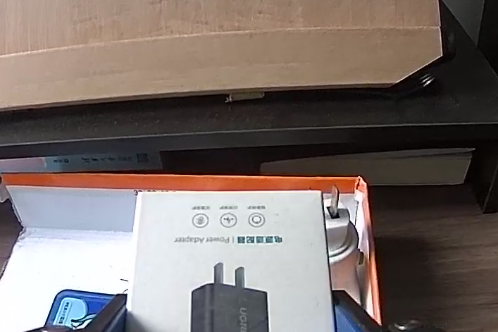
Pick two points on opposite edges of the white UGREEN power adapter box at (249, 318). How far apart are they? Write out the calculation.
Actual size ≈ 5.0 cm
Endpoints: (127, 318), (332, 318)
Size in the image = 332 − 127 = 205 px
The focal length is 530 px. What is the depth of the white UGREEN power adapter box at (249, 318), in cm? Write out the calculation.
Distance = focal length × actual size / size in the image = 530 × 5.0 / 205 = 12.9 cm
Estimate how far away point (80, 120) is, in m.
0.308
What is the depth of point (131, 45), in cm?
29.9
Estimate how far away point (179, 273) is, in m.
0.132
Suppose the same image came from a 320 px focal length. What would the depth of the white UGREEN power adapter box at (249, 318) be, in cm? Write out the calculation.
Distance = focal length × actual size / size in the image = 320 × 5.0 / 205 = 7.8 cm
